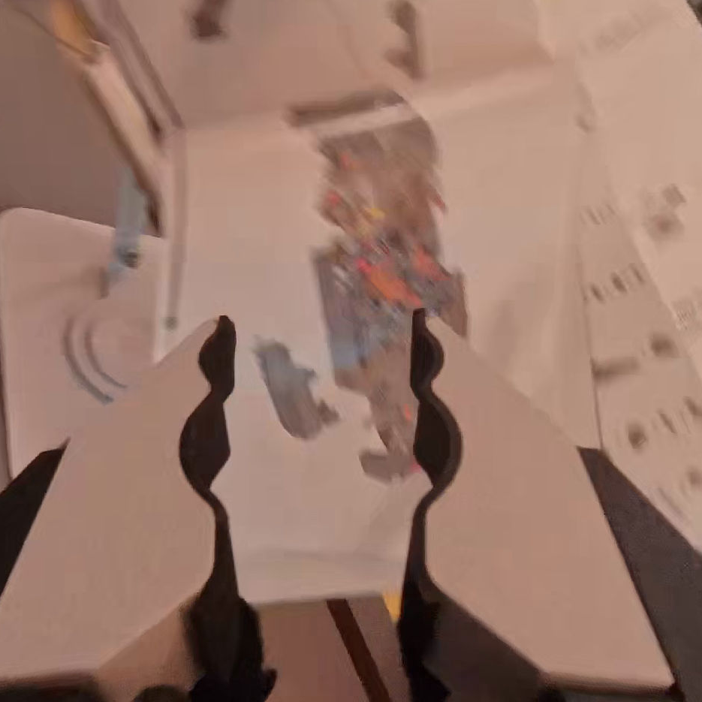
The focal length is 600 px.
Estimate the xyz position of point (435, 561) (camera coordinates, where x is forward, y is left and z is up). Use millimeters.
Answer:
(74, -10, -26)

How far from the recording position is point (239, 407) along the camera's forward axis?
265 mm

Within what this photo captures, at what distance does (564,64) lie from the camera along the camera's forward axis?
0.323 m

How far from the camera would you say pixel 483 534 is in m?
0.078

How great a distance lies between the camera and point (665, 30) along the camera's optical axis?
0.344 metres

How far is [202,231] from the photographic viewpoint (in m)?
0.283

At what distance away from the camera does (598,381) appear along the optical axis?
321mm

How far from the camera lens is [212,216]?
283 millimetres

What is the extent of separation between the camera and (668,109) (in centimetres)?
34.0

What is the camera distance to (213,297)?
0.282 meters
